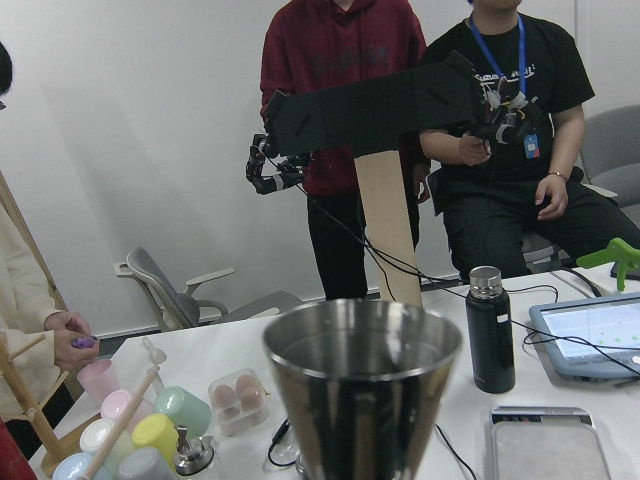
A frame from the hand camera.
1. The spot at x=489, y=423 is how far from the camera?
758 mm
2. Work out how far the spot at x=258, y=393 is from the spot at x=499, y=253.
730 mm
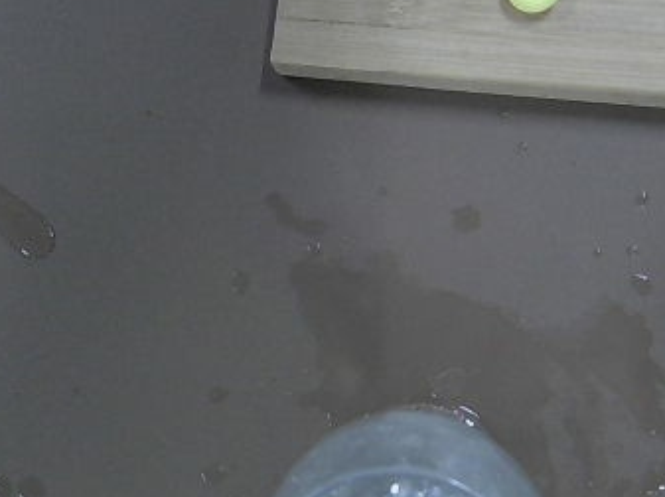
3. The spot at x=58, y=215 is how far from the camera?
409 mm
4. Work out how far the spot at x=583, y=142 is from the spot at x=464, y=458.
200 mm
